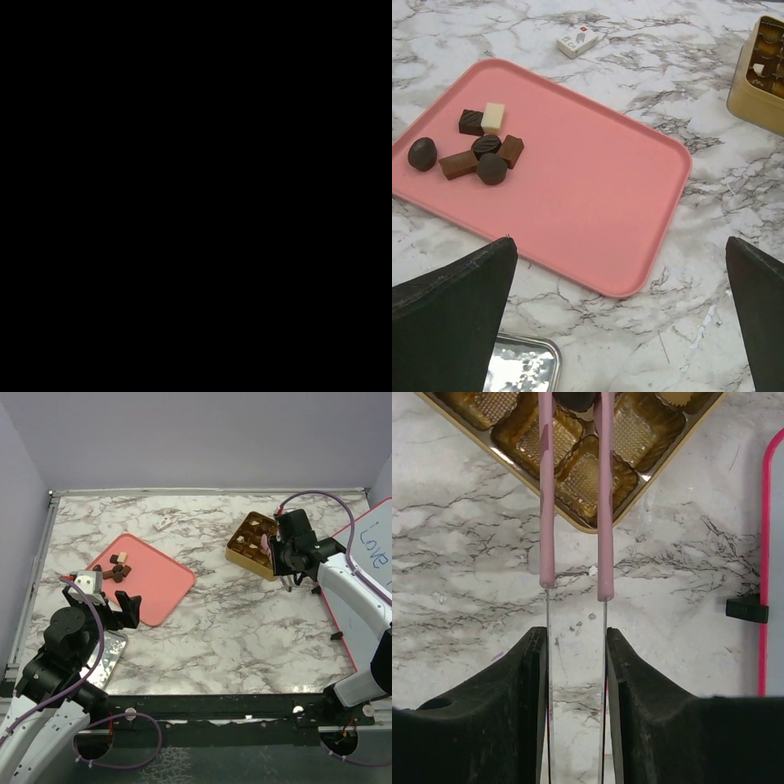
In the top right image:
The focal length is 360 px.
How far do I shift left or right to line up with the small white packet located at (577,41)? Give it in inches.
2.9 left
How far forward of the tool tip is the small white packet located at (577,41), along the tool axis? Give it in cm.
41.7
